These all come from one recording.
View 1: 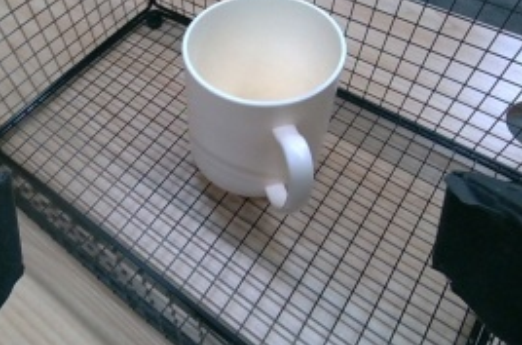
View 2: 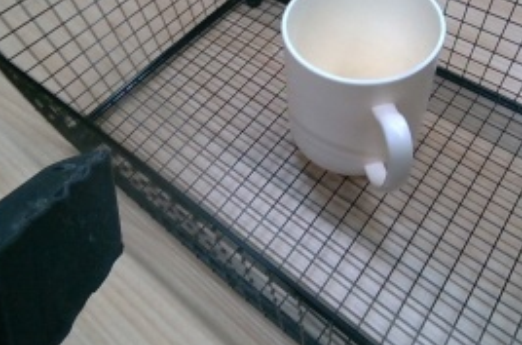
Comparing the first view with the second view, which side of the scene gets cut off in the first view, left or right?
left
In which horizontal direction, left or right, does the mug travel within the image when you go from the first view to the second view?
right
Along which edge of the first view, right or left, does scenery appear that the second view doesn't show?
right
